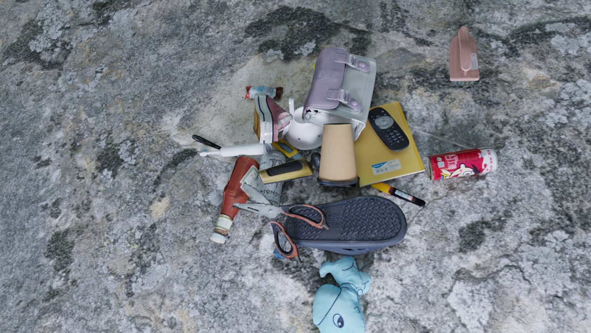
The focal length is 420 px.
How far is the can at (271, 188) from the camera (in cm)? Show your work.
Opposite edges: (273, 150), (267, 203)
Physical size across the line of sight ≈ 12.2 cm
Size in the image = √((273 - 267)² + (203 - 150)²) = 53 px
Depth = focal length · physical size / size in the image = 420 · 12.2 / 53 = 96.7 cm
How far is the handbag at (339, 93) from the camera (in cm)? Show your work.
Opposite edges: (343, 48), (321, 127)
Physical size across the line of sight ≈ 19.2 cm
Size in the image = √((343 - 321)² + (127 - 48)²) = 82 px
Depth = focal length · physical size / size in the image = 420 · 19.2 / 82 = 98.3 cm
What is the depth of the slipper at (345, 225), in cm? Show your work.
Opposite edges: (288, 234), (405, 218)
Physical size across the line of sight ≈ 24.5 cm
Size in the image = √((405 - 288)² + (234 - 218)²) = 118 px
Depth = focal length · physical size / size in the image = 420 · 24.5 / 118 = 87.2 cm
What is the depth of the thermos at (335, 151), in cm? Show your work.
Opposite edges: (339, 124), (339, 186)
Physical size across the line of sight ≈ 13.5 cm
Size in the image = 186 - 124 = 62 px
Depth = focal length · physical size / size in the image = 420 · 13.5 / 62 = 91.5 cm
